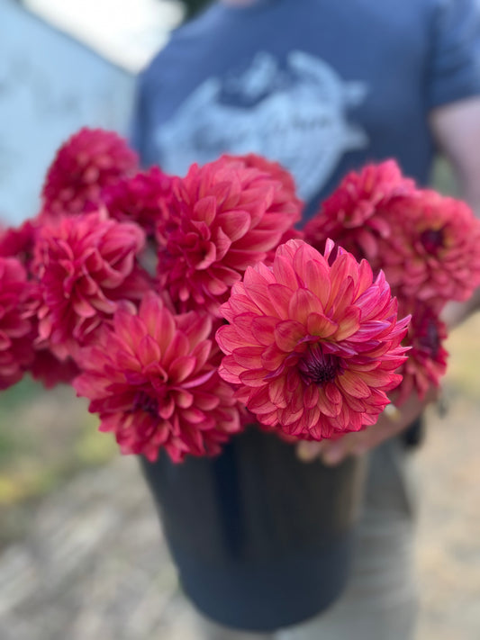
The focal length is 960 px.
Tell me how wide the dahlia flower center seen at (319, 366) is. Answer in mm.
31mm

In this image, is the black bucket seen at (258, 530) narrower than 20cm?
no

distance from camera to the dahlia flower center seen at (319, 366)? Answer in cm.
73.1cm

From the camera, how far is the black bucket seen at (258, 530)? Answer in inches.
45.0in

